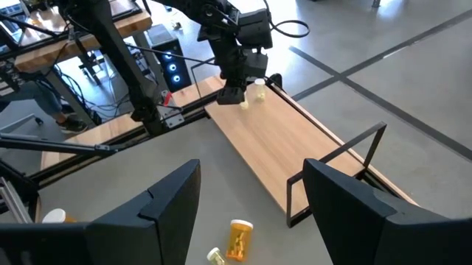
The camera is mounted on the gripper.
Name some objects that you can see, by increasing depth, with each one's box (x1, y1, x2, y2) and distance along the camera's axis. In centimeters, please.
- black computer tower: [148, 24, 192, 92], 145.7 cm
- black shoe: [56, 117, 88, 133], 207.6 cm
- black shoe: [61, 104, 77, 116], 216.3 cm

